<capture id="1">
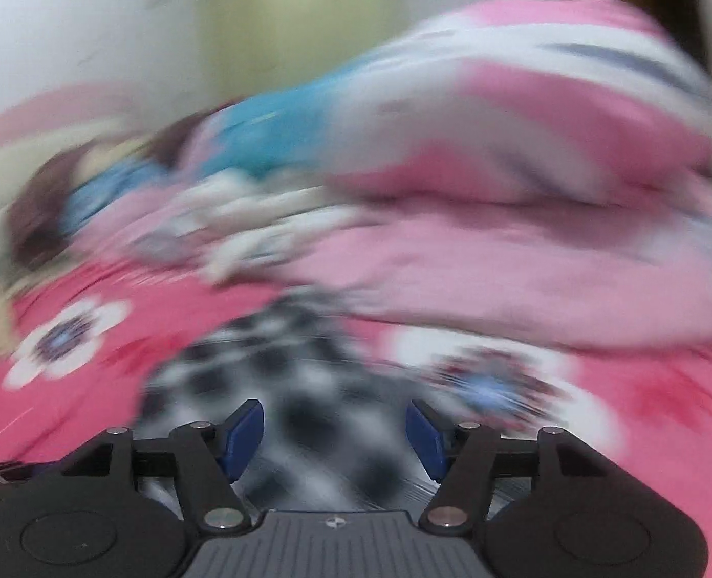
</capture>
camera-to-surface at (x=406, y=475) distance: 24 centimetres
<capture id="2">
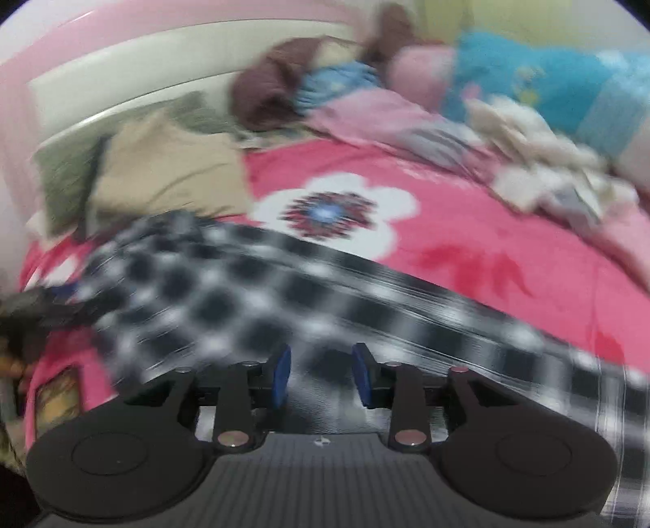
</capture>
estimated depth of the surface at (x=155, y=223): 25 centimetres
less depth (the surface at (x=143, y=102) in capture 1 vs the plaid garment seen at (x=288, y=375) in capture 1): The plaid garment seen at (x=288, y=375) in capture 1
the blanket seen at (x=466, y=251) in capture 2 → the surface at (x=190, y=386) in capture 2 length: 26 centimetres
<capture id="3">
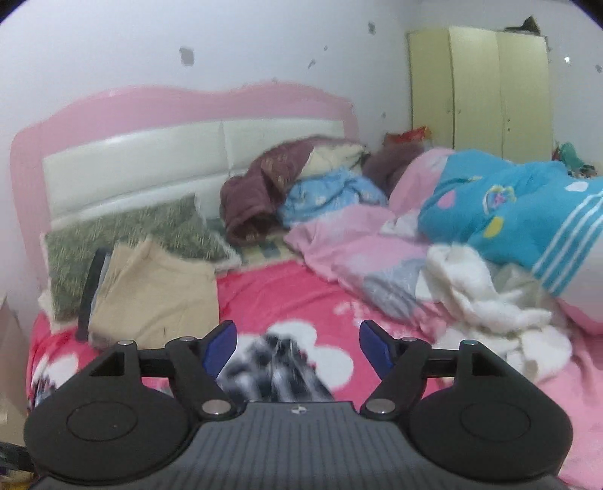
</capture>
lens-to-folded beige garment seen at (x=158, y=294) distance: 51 centimetres
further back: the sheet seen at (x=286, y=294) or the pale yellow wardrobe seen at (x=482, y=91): The pale yellow wardrobe
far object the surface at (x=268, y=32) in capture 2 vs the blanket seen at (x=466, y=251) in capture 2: The surface at (x=268, y=32) in capture 2
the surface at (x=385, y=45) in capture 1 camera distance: 54 centimetres
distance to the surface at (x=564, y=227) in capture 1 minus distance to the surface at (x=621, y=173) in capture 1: 7 centimetres
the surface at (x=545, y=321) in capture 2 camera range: 20 centimetres
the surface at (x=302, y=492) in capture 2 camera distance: 4 centimetres
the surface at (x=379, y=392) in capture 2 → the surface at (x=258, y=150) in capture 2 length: 42 centimetres
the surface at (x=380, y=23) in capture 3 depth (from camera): 129 centimetres
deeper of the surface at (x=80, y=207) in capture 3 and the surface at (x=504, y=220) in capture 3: The surface at (x=80, y=207) in capture 3
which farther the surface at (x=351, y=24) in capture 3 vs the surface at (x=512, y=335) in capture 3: The surface at (x=351, y=24) in capture 3
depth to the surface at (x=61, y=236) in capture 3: 52 centimetres
